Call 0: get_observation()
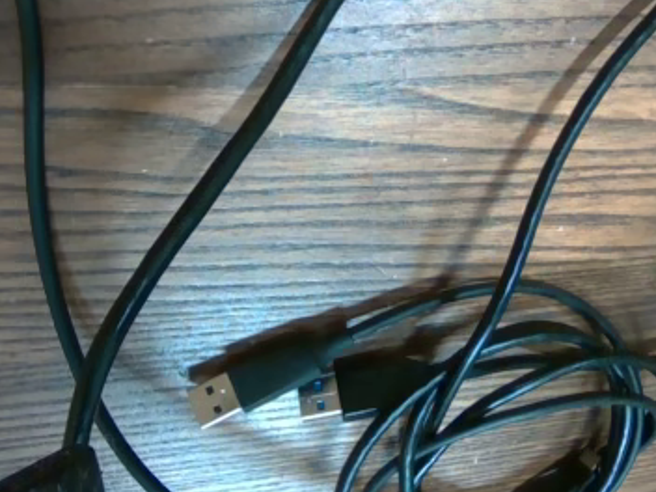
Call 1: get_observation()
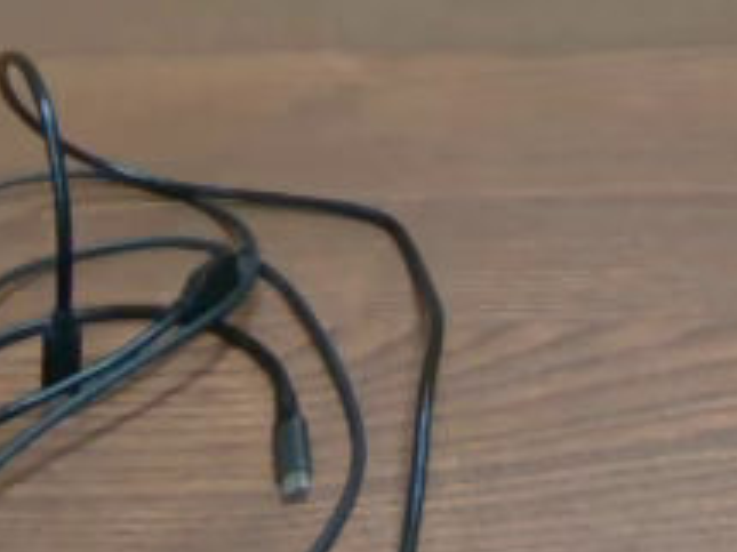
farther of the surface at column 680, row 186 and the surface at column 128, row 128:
surface at column 128, row 128
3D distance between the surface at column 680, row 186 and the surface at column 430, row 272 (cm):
12.4
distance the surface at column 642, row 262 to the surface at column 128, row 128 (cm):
26.4
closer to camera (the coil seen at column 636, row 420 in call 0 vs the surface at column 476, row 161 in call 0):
surface at column 476, row 161 in call 0
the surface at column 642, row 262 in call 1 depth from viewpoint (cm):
42.8
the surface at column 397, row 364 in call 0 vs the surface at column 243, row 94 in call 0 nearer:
surface at column 243, row 94 in call 0
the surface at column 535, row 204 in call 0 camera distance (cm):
16.4
